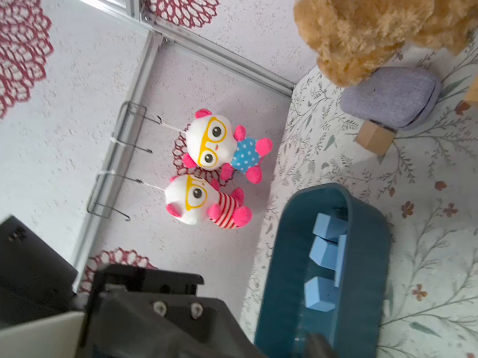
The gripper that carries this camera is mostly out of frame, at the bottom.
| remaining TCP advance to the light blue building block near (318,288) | 7.9 inches |
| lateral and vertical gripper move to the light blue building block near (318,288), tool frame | right: 3.7 inches, down: 6.7 inches |
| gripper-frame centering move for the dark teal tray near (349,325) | right: 3.9 inches, down: 5.4 inches |
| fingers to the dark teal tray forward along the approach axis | 4.8 inches |
